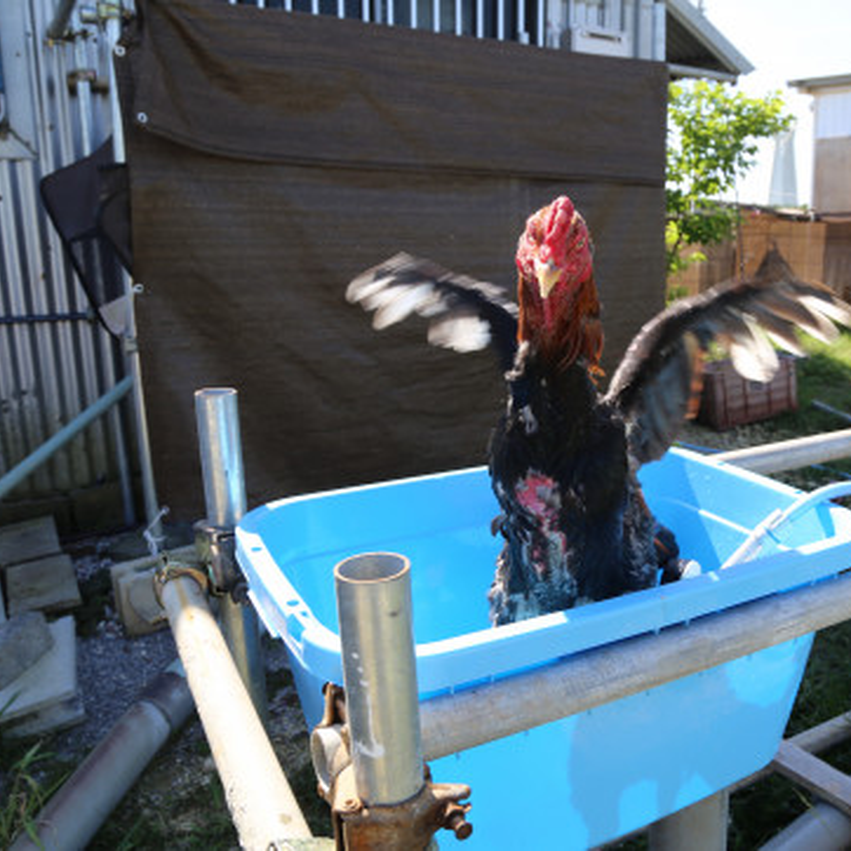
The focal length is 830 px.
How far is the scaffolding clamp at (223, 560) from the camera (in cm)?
161.5
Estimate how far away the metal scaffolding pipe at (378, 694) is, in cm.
79.9
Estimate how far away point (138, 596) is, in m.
4.004
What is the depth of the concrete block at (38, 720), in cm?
333.8
